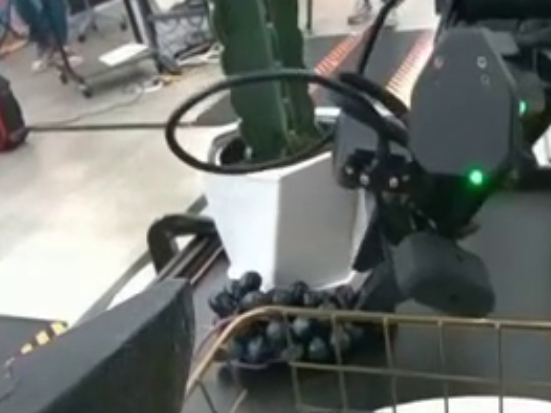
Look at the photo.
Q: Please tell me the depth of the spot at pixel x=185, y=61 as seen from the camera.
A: 464.8 cm
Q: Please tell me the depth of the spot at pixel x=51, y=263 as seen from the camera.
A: 267.9 cm
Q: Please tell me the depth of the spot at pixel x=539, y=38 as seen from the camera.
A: 36.3 cm
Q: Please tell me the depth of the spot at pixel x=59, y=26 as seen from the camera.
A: 490.2 cm
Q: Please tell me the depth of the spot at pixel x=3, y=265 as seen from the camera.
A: 275.0 cm
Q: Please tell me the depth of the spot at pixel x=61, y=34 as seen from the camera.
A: 491.5 cm
